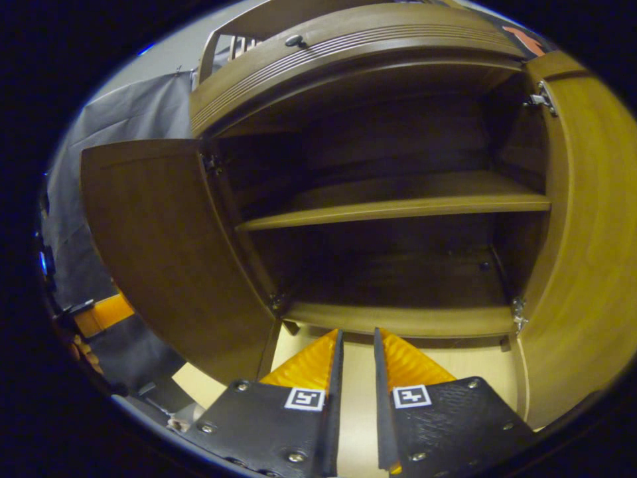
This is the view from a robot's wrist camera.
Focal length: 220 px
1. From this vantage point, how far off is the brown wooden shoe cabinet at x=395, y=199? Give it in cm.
about 30.0 centimetres
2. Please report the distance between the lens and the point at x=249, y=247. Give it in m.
about 0.446 metres
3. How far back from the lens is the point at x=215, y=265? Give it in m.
about 0.355 metres
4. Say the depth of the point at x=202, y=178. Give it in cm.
about 33.9 centimetres
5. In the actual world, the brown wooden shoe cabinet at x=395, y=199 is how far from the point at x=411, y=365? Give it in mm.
about 269 millimetres
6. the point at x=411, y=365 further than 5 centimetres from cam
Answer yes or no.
yes
